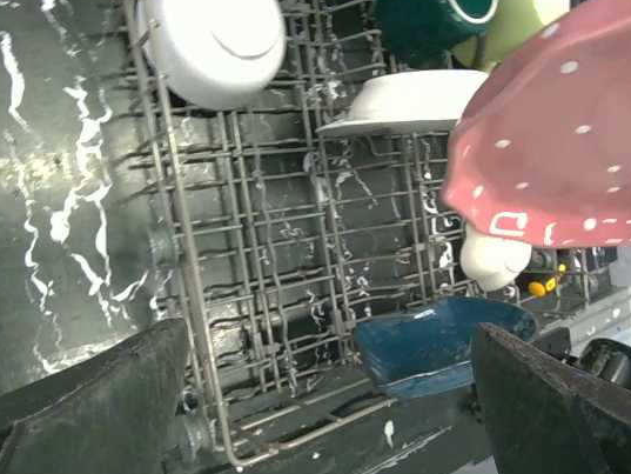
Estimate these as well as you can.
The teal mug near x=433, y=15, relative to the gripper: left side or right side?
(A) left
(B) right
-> B
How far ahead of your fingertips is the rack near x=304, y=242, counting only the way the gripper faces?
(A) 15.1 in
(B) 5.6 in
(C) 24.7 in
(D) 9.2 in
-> D
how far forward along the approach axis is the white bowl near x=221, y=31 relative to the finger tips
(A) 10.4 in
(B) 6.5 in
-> A
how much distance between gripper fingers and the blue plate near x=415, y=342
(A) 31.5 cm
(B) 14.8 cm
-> A
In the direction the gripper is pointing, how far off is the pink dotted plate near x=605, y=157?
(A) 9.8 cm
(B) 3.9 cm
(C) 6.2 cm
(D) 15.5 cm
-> A
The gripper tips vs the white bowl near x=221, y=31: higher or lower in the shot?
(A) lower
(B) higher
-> A
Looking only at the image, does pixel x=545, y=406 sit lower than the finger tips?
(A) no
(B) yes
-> B
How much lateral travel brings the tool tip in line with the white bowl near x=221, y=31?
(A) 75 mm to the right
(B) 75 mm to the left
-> B
